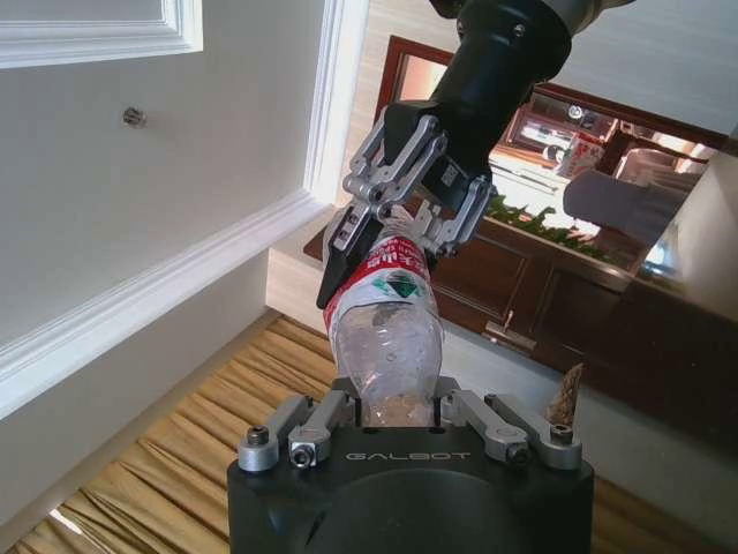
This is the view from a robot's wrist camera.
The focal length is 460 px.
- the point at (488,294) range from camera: 7 ft.
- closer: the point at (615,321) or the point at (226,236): The point at (615,321).
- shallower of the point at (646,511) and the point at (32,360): The point at (32,360).
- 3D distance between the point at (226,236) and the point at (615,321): 6 ft.
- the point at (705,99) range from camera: 5 ft.
